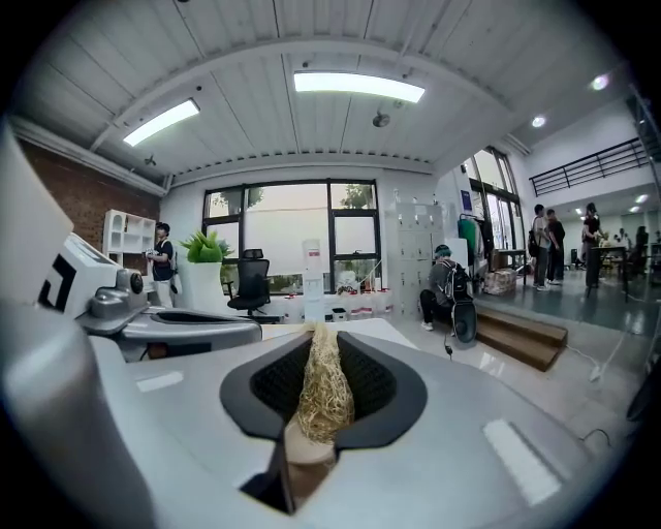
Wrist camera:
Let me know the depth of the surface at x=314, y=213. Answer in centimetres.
281 cm or so.
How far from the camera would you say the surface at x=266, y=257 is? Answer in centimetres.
Somewhere near 273 cm.
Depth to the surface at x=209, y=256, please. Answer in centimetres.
Its depth is about 34 cm.
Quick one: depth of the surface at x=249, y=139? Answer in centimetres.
About 191 cm from the camera.
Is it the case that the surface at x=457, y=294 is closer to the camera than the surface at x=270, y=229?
yes
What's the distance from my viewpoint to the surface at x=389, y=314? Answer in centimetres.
Maybe 234 cm.
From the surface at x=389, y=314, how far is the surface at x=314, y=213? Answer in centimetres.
Estimated: 219 cm.
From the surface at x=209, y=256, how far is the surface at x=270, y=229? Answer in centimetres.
Estimated: 260 cm.
